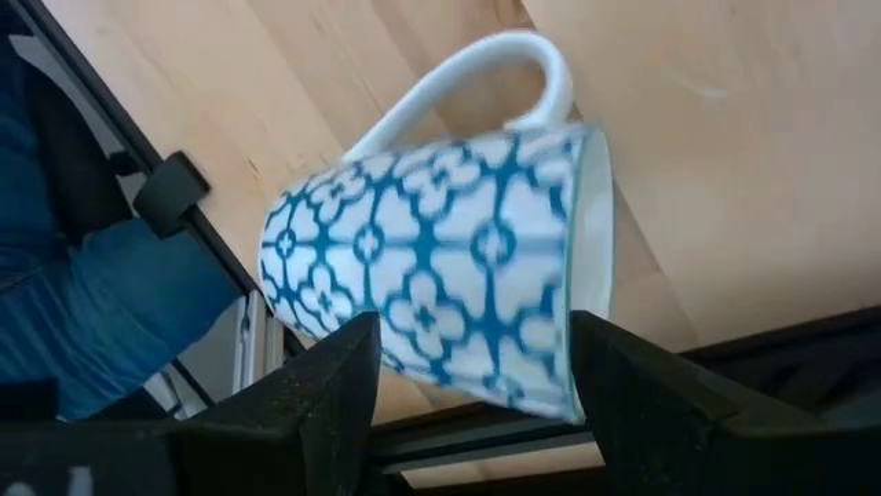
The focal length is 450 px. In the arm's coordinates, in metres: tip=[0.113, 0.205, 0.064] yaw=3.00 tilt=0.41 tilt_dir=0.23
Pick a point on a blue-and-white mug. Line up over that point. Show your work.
Blue-and-white mug: at (448, 234)
Where the gripper would land: (480, 326)
Error right in the image ~ -0.012 m
Error up in the image ~ 0.019 m
Image right, in the arm's axes = (cos(yaw), sin(yaw)) = (cos(3.00), sin(3.00)) = (-0.990, 0.141)
Image up, in the arm's axes = (-sin(yaw), cos(yaw)) = (-0.141, -0.990)
Move = error right * image right + error up * image up = -0.012 * (-0.990, 0.141) + 0.019 * (-0.141, -0.990) = (0.009, -0.021) m
New position = tip + move = (0.113, 0.205) + (0.009, -0.021) = (0.122, 0.184) m
Length of the move = sqrt(0.009**2 + (-0.021)**2) = 0.023 m
Lined up before the move (within 0.02 m)? 0.023 >= 0.02, so no
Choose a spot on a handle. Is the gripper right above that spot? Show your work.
Handle: at (512, 46)
Where the gripper would land: (480, 326)
Error right in the image ~ -0.014 m (measured parallel to the ground, though from here the point appears right of the landing spot)
Error up in the image ~ 0.057 m
Image right, in the arm's axes = (cos(yaw), sin(yaw)) = (cos(3.00), sin(3.00)) = (-0.990, 0.141)
Image up, in the arm's axes = (-sin(yaw), cos(yaw)) = (-0.141, -0.990)
Move = error right * image right + error up * image up = -0.014 * (-0.990, 0.141) + 0.057 * (-0.141, -0.990) = (0.006, -0.058) m
New position = tip + move = (0.113, 0.205) + (0.006, -0.058) = (0.119, 0.147) m
Length of the move = sqrt(0.006**2 + (-0.058)**2) = 0.058 m
Lined up (within 0.02 m)? 0.058 >= 0.02, so no
